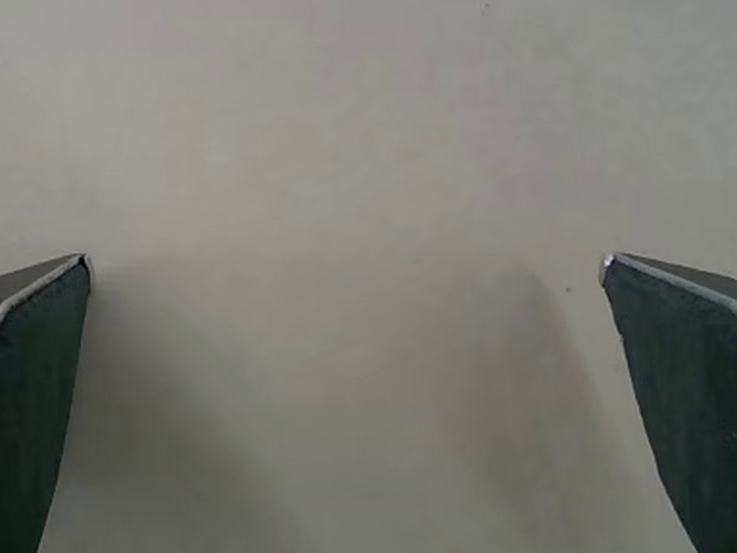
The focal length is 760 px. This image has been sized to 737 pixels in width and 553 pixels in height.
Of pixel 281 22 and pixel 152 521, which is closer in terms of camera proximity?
pixel 152 521

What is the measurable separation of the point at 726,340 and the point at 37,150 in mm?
94

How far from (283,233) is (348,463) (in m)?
0.036

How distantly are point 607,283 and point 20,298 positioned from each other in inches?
2.76

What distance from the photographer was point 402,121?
0.130 metres

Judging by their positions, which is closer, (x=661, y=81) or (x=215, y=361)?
(x=215, y=361)

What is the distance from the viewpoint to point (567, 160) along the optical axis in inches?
5.36

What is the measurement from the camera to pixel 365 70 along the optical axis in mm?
131

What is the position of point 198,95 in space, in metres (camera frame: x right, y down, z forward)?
(-0.028, -0.030, 0.120)

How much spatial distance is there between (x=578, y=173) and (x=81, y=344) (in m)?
0.088

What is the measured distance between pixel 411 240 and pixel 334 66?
0.111 ft

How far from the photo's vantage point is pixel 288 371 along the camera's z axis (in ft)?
0.351

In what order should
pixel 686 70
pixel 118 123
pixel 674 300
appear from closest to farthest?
pixel 674 300 → pixel 118 123 → pixel 686 70

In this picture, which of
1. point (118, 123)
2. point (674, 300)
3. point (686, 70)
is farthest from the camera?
point (686, 70)

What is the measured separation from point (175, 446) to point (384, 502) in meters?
0.029

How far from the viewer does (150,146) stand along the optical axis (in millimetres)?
115

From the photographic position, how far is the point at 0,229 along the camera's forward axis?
0.338 ft

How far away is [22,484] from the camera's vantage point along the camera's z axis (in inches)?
2.83

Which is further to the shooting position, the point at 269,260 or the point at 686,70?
the point at 686,70

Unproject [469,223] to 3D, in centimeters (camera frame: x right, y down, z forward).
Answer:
(1.6, -0.9, 12.5)

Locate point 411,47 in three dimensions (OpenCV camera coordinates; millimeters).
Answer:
(8, -41, 135)

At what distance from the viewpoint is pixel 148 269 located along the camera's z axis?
0.355 feet

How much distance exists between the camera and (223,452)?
0.328 feet
